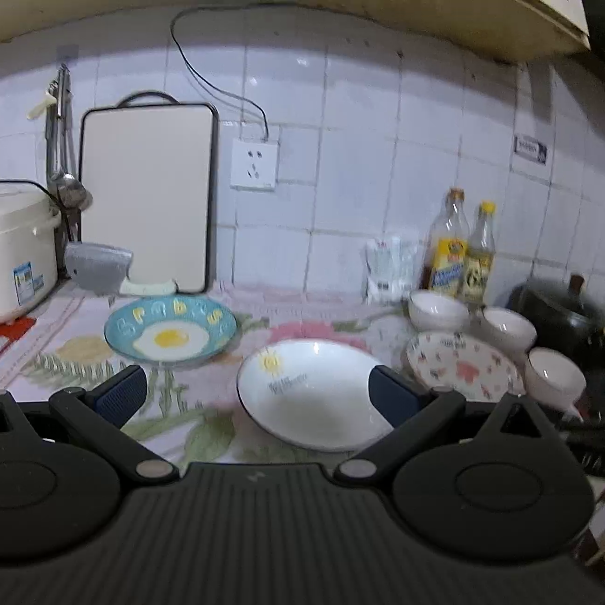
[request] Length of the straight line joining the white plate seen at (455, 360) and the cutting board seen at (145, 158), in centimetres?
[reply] 65.6 centimetres
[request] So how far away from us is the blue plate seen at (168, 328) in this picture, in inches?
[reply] 22.6 inches
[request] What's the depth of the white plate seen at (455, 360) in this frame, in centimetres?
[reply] 50.8 centimetres
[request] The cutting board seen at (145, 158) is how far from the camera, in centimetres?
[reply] 59.6 centimetres
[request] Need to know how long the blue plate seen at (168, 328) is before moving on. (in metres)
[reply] 0.210 metres
